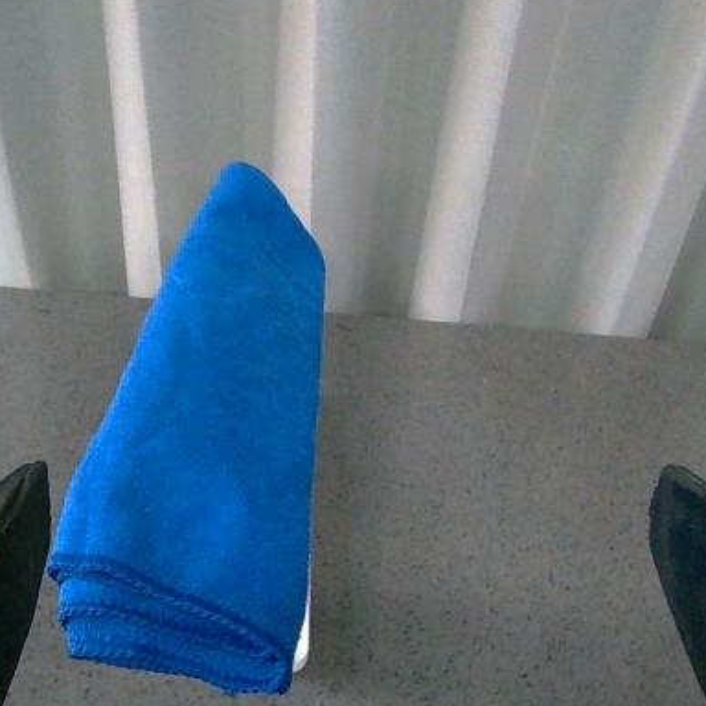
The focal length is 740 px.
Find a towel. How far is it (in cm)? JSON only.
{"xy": [203, 442], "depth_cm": 31.2}
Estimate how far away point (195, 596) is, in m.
0.259
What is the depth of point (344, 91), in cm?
60.1
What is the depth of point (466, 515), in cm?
49.2
